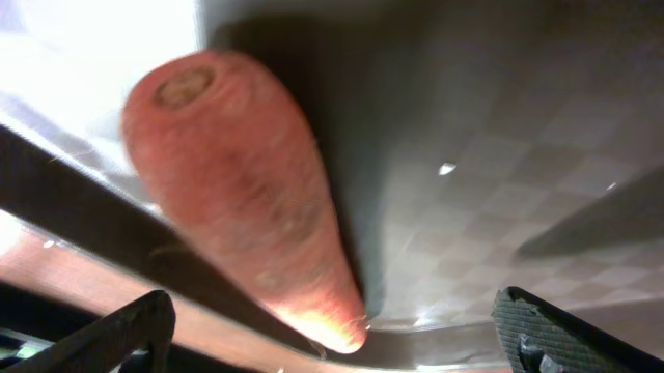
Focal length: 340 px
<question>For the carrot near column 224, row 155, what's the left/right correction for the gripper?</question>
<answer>Left 1.5 centimetres.</answer>
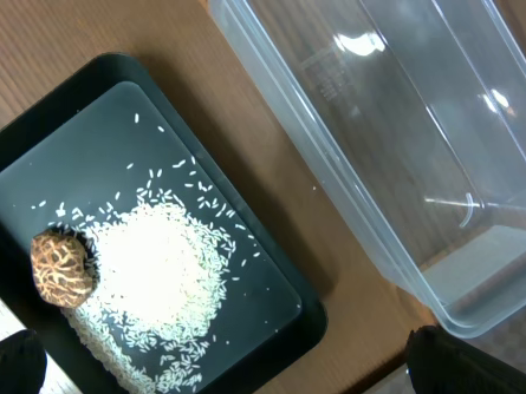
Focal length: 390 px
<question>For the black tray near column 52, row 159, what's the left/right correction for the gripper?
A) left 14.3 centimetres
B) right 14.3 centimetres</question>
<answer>A</answer>
